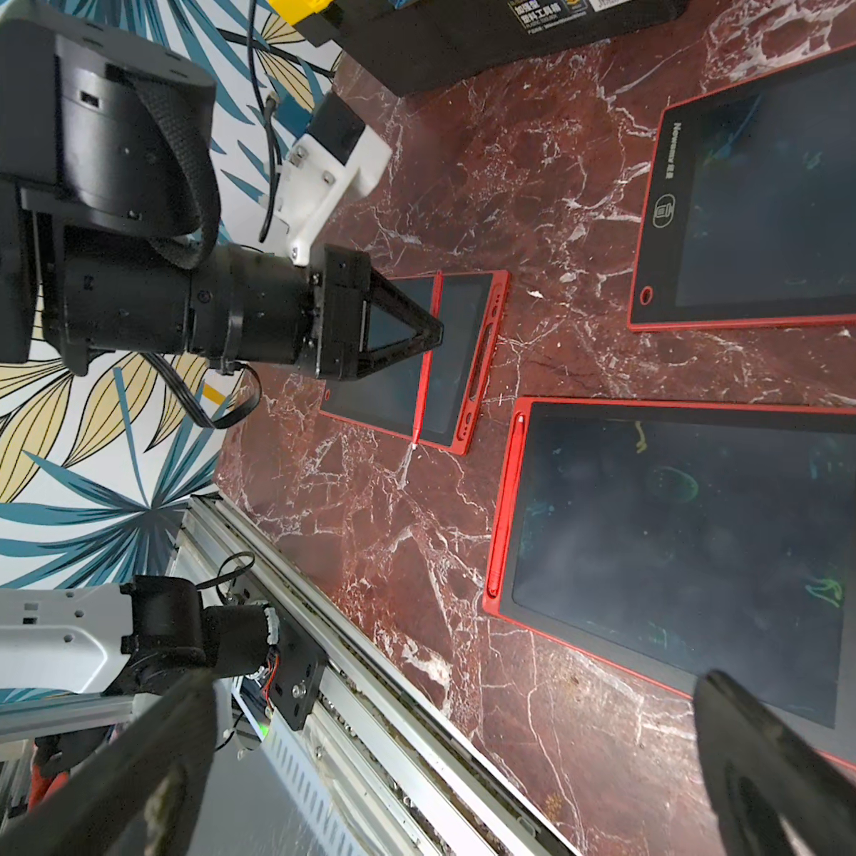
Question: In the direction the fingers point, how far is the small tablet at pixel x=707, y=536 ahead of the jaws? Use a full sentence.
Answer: Along the gripper's pointing direction, the small tablet at pixel x=707, y=536 lies ahead of the fingertips by 14.0 centimeters.

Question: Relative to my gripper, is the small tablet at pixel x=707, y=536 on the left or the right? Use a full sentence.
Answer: To line up with the small tablet at pixel x=707, y=536, the gripper must shift right.

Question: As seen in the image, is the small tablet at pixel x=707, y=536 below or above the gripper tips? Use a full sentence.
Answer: In the image, the small tablet at pixel x=707, y=536 is above the gripper tips.

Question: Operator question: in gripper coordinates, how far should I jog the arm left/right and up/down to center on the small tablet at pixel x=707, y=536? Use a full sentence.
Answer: In the gripper's frame, pointing the fingers straight at the small tablet at pixel x=707, y=536 calls for a shift of 13.4 centimeters right and 7.6 centimeters down.

